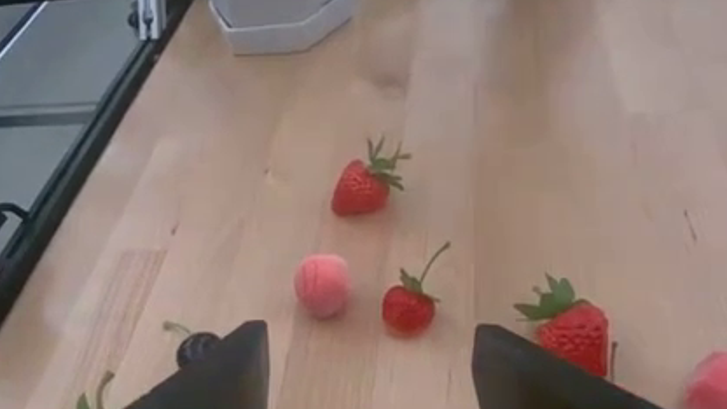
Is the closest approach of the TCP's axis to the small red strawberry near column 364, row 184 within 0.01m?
No
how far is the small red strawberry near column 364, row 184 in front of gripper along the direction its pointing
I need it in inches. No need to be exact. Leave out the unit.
10
